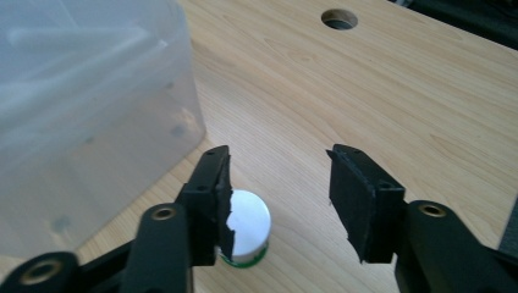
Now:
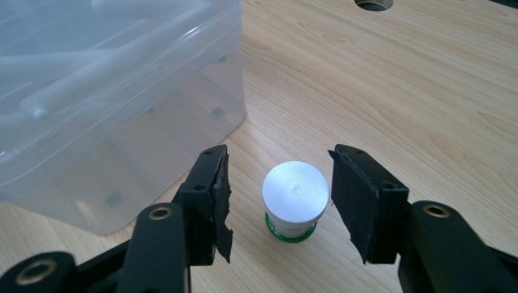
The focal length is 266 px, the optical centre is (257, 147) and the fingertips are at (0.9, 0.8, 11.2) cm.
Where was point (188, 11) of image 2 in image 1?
[127, 41]
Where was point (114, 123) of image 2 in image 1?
[47, 155]
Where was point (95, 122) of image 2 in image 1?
[24, 155]
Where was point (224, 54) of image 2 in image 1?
[171, 81]
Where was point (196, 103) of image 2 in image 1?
[145, 128]
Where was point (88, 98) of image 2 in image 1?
[13, 132]
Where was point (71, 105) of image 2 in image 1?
out of view
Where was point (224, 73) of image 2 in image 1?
[174, 98]
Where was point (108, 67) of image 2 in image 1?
[34, 101]
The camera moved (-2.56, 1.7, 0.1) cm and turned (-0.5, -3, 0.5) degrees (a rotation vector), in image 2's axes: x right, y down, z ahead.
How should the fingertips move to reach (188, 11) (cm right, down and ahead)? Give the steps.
In image 1: (127, 41)
Lens distortion: small
With the camera's turn undone = (127, 41) rotated by (0.5, 3, -0.5) degrees = (143, 42)
Parallax in x = 143 - 188 = -45 px
Pixels from centre = 143 - 257 = -114 px
Depth = (focal length × move right - pixels from centre × move ahead) / parallax = (266 × (-2.56) - (-114) × 0.1) / (-45) = (-680.96 - (-11.4)) / (-45) = -669.56 / (-45) = 14.9 cm
Right of the camera = (x - centre x) × depth / focal length = (188 - 257) × 14.9 / 266 = -3.9 cm
Down from the camera = (y - centre y) × depth / focal length = (11 - 147) × 14.9 / 266 = -7.6 cm
Offset = (right, down, depth) - fingertips = (-3.9, -7.6, 14.9) - (0.9, 0.8, 11.2) = (-4.8, -8.4, 3.7) cm
If I closed now, would that point be between the fingertips? no
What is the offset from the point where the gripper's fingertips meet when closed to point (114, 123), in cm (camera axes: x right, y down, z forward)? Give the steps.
In image 1: (47, 155)
Lens distortion: small
With the camera's turn undone = (47, 155) rotated by (0.5, 3, -0.5) degrees = (69, 154)
Parallax in x = 69 - 114 = -45 px
Pixels from centre = 69 - 257 = -188 px
Depth = (focal length × move right - pixels from centre × move ahead) / parallax = (266 × (-2.56) - (-188) × 0.1) / (-45) = (-680.96 - (-18.8)) / (-45) = -662.16 / (-45) = 14.7 cm
Right of the camera = (x - centre x) × depth / focal length = (114 - 257) × 14.7 / 266 = -7.9 cm
Down from the camera = (y - centre y) × depth / focal length = (123 - 147) × 14.7 / 266 = -1.3 cm
Offset = (right, down, depth) - fingertips = (-7.9, -1.3, 14.7) - (0.9, 0.8, 11.2) = (-8.8, -2.1, 3.5) cm
If I closed now, would that point be between the fingertips? no
